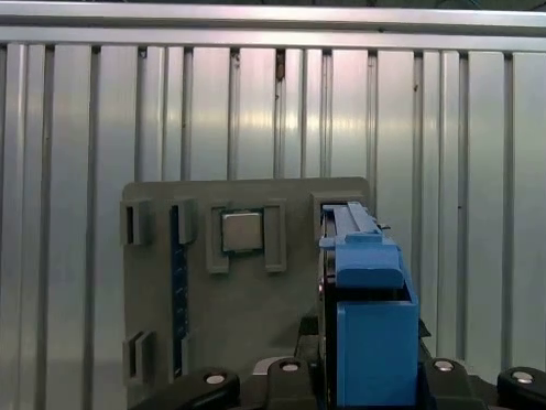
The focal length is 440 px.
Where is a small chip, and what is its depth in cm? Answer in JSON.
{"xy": [242, 230], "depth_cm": 35.6}
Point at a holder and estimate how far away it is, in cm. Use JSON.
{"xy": [244, 340], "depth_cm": 36.4}
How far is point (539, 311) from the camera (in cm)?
37.7
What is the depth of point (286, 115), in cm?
37.8
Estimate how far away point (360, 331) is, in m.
0.11
